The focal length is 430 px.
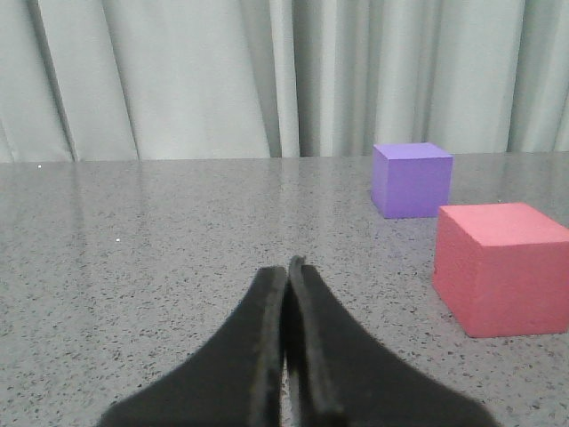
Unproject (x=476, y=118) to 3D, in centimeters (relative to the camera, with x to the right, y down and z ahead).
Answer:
(27.9, -10.9, 63.9)

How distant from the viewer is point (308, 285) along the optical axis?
0.348ft

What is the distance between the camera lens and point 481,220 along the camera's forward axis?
0.872 feet

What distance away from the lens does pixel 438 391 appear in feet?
0.21

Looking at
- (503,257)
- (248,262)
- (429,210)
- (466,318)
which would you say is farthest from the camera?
(429,210)

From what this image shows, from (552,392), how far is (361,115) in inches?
20.04

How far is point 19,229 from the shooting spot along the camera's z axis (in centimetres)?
41.9

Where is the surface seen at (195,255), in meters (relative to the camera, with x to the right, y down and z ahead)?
(-0.074, 0.051, 0.359)

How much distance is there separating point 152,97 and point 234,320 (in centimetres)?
59.7

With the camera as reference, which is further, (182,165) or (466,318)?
(182,165)

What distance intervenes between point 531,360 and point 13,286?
0.34 meters

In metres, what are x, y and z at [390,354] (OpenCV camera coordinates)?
(0.018, 0.027, 0.075)

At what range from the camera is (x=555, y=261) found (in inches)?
9.32

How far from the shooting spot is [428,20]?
62.2 cm

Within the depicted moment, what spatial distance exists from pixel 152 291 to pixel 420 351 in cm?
18.2

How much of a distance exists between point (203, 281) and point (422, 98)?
486 millimetres

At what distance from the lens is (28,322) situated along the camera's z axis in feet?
0.92

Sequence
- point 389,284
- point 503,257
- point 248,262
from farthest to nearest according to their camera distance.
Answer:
point 248,262 > point 389,284 > point 503,257

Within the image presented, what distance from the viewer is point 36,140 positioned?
2.101 ft

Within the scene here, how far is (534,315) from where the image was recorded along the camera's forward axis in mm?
247

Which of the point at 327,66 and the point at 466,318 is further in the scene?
the point at 327,66

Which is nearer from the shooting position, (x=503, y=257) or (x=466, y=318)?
(x=503, y=257)

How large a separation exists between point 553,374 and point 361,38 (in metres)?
0.52
